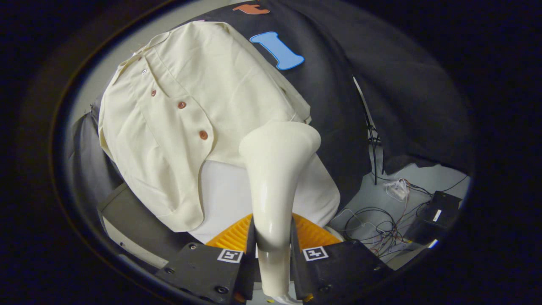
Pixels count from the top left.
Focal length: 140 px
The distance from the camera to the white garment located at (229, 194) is 0.26m.
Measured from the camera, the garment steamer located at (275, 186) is 0.12m away.
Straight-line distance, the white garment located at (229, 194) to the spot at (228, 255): 0.21m.
